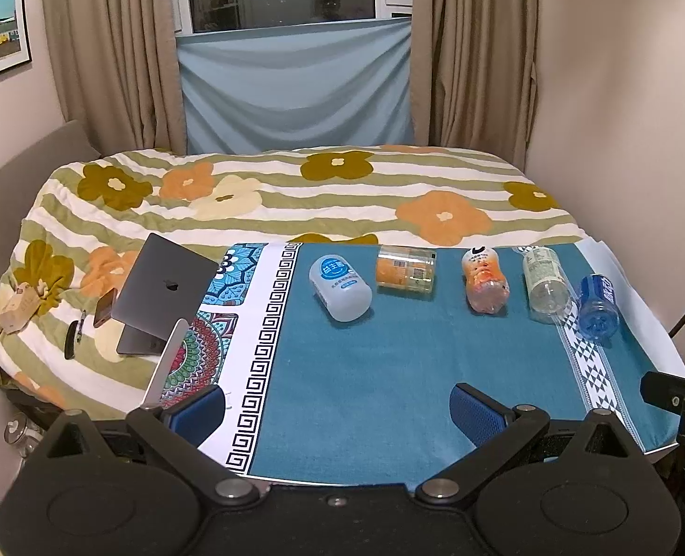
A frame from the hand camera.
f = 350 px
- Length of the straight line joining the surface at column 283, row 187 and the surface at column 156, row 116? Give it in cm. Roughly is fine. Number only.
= 87
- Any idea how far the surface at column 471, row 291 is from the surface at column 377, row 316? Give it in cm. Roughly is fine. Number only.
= 13
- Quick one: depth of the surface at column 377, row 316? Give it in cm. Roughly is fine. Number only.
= 47
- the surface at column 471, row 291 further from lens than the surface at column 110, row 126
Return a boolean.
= False
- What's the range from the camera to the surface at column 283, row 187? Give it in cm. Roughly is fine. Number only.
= 117
